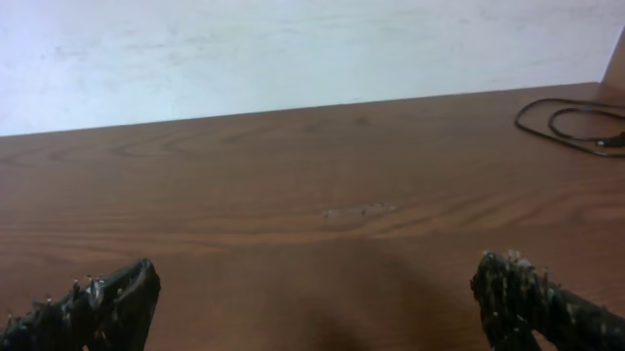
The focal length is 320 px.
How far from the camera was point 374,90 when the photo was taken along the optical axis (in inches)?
23.35

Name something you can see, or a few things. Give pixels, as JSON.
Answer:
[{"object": "black cable", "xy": [612, 141]}]

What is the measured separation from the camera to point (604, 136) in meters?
0.44

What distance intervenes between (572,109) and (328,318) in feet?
1.75

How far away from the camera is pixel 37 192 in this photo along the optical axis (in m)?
0.45

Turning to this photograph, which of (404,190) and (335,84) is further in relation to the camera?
(335,84)

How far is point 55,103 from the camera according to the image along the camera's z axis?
593 mm

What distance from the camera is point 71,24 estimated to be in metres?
0.52

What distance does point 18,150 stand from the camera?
56.4 cm

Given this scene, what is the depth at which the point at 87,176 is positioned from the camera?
47.1 cm

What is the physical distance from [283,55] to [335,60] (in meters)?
0.09

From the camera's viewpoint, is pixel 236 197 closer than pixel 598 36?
Yes

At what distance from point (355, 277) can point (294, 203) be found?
4.96 inches

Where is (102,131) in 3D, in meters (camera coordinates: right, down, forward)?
(-0.399, -0.083, 0.605)

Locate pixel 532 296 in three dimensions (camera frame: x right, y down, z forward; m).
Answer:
(0.050, 0.028, 0.071)

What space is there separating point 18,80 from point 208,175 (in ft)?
1.44

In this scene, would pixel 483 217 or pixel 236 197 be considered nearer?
pixel 483 217

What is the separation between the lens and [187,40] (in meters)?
0.54
